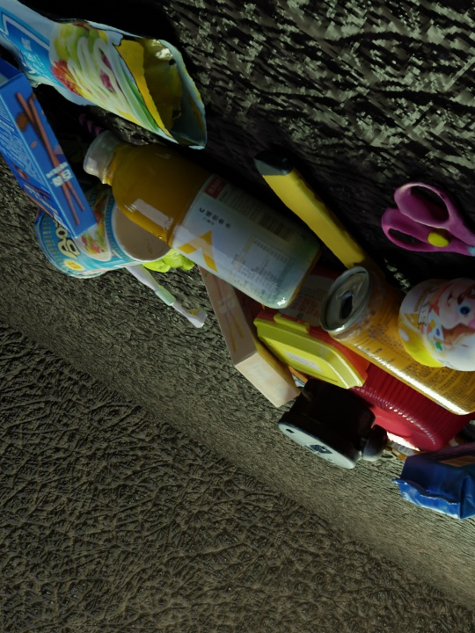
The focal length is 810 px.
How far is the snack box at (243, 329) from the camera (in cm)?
73.5
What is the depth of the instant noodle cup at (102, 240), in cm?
74.1
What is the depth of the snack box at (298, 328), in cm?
67.2
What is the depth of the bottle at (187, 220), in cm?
62.1
